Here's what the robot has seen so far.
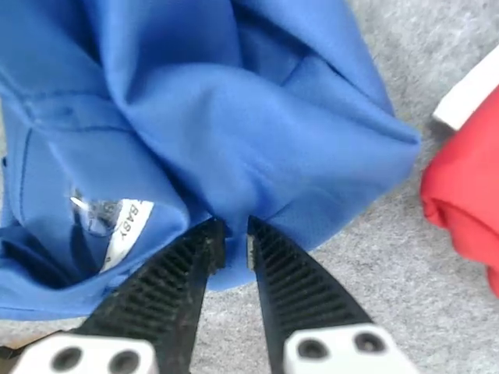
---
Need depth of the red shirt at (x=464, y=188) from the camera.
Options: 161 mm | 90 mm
90 mm
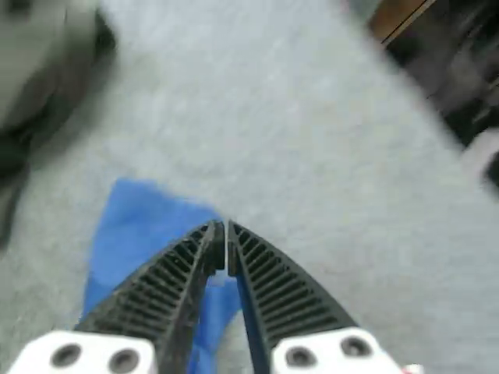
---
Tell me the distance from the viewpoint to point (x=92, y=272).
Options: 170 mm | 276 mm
276 mm
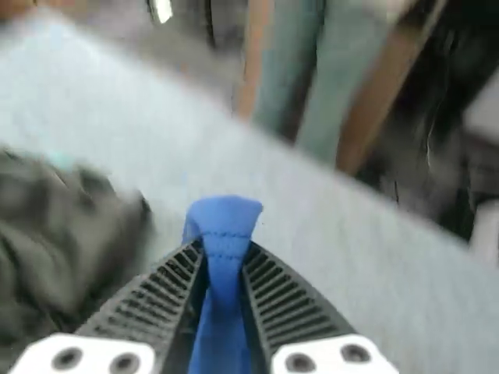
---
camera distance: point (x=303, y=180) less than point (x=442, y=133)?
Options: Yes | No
Yes
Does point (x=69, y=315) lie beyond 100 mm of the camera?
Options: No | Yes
Yes
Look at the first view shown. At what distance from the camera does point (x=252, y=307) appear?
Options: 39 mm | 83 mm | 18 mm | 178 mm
178 mm
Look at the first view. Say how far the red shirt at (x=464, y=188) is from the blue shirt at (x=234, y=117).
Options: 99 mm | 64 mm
64 mm
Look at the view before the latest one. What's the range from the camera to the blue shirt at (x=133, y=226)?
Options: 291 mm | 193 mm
291 mm
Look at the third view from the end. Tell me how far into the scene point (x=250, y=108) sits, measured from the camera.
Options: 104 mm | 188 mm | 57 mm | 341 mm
104 mm
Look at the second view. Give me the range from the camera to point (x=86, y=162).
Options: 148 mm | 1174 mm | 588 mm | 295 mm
295 mm
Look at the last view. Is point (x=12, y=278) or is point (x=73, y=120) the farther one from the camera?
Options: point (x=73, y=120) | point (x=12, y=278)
point (x=73, y=120)
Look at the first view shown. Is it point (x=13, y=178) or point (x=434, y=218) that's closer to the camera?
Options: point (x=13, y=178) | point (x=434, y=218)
point (x=434, y=218)
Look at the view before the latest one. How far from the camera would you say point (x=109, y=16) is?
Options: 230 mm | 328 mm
328 mm
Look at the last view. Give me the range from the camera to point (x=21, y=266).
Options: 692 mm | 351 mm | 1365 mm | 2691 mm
351 mm
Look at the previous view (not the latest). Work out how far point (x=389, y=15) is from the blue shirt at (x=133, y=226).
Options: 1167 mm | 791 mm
1167 mm
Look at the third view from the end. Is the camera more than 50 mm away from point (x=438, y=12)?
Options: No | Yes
Yes
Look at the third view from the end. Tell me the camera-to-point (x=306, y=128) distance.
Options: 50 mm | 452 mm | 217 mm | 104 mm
104 mm
